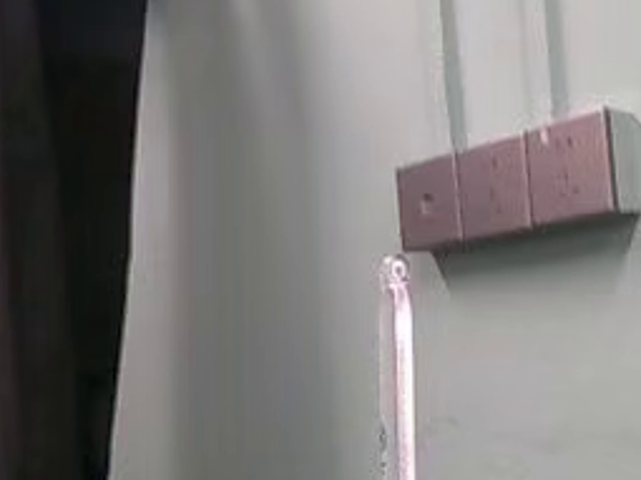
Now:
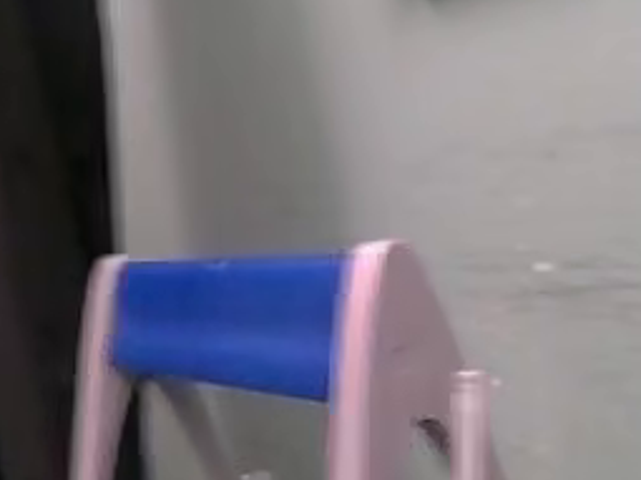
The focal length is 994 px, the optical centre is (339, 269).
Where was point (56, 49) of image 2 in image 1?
[80, 266]
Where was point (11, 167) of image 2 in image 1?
[29, 385]
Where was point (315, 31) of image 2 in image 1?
[332, 289]
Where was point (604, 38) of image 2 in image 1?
[609, 350]
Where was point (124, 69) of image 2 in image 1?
[136, 285]
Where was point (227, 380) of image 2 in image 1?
out of view
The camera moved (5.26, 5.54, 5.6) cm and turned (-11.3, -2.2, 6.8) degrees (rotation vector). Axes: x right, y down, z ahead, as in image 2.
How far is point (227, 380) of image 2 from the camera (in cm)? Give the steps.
Match in image 1: out of view, so can't triangulate
Depth ≈ 53.1 cm
